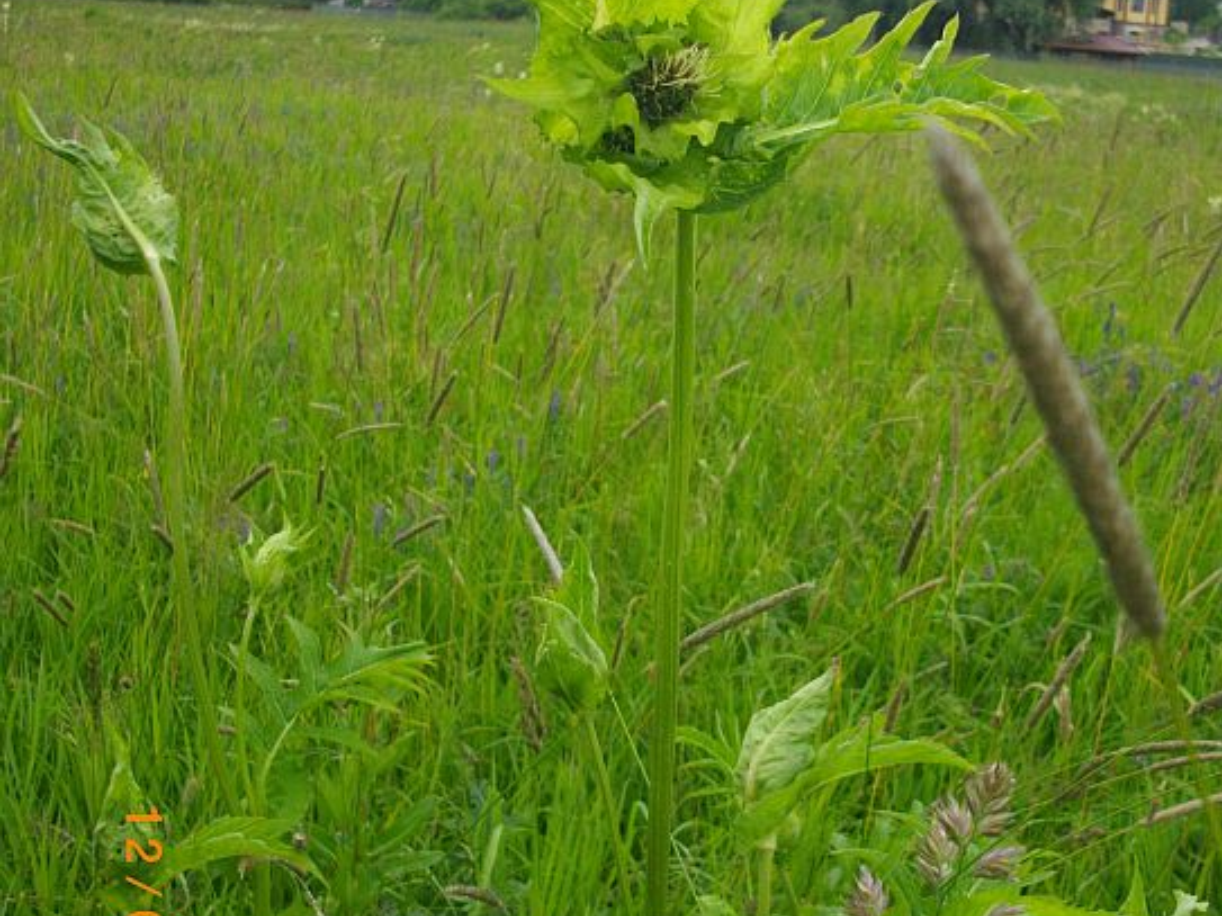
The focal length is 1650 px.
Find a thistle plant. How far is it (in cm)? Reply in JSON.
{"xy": [142, 250], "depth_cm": 81.1}
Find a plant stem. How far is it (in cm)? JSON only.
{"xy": [660, 804], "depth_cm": 76.8}
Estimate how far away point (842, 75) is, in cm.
74.0
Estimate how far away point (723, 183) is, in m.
0.771
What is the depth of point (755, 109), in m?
0.754
